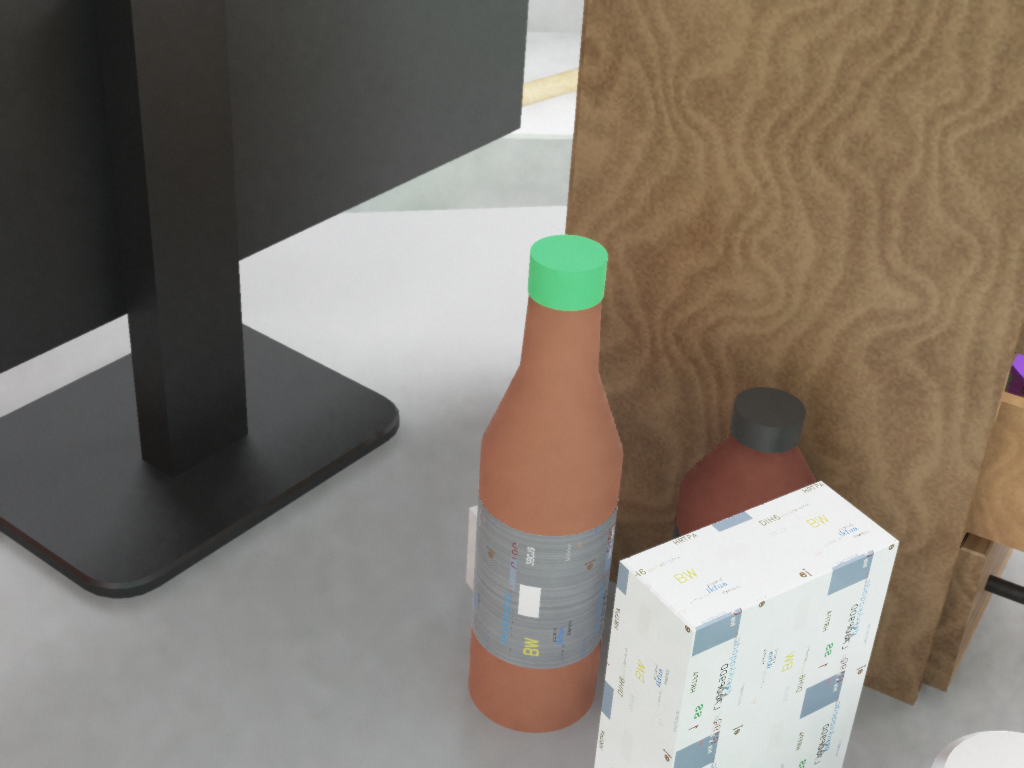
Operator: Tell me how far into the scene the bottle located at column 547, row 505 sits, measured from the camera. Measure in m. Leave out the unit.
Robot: 0.607
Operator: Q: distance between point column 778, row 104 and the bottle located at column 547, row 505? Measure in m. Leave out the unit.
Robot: 0.186
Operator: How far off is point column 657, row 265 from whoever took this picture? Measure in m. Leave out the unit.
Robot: 0.665
